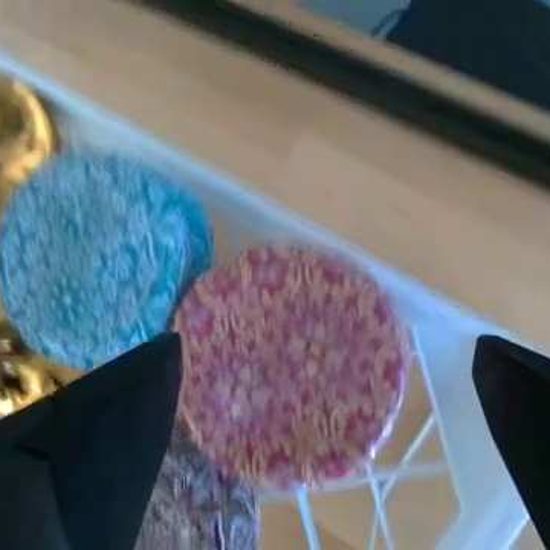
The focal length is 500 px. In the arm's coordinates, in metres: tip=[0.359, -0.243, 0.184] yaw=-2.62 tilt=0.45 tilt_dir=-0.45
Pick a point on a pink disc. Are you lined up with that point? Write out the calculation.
Pink disc: pixel (292, 364)
Going straight down, the gripper lands at: (342, 351)
Offset right in the image ~ -0.012 m
Offset up in the image ~ -0.003 m
Image right, in the arm's axes = (cos(yaw), sin(yaw)) = (cos(-2.62), sin(-2.62)) = (-0.867, -0.498)
Image up, in the arm's axes = (-sin(yaw), cos(yaw)) = (0.498, -0.867)
Move = offset right * image right + offset up * image up = -0.012 * (-0.867, -0.498) + (-0.003) * (0.498, -0.867) = (0.009, 0.009) m
Goal = tip + move = (0.359, -0.243) + (0.009, 0.009) = (0.368, -0.234) m
Length of the move = sqrt(0.009**2 + 0.009**2) = 0.013 m
Lined up (within 0.02 m)? 0.013 < 0.02, so yes
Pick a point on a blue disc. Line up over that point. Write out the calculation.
Blue disc: pixel (100, 263)
Going straight down, the gripper lands at: (342, 351)
Offset right in the image ~ -0.065 m
Offset up in the image ~ 0.021 m
Image right, in the arm's axes = (cos(yaw), sin(yaw)) = (cos(-2.62), sin(-2.62)) = (-0.867, -0.498)
Image up, in the arm's axes = (-sin(yaw), cos(yaw)) = (0.498, -0.867)
Move = offset right * image right + offset up * image up = -0.065 * (-0.867, -0.498) + 0.021 * (0.498, -0.867) = (0.067, 0.014) m
Goal = tip + move = (0.359, -0.243) + (0.067, 0.014) = (0.426, -0.229) m
Length of the move = sqrt(0.067**2 + 0.014**2) = 0.068 m
Already lined up (within 0.02 m)? 0.068 >= 0.02, so no
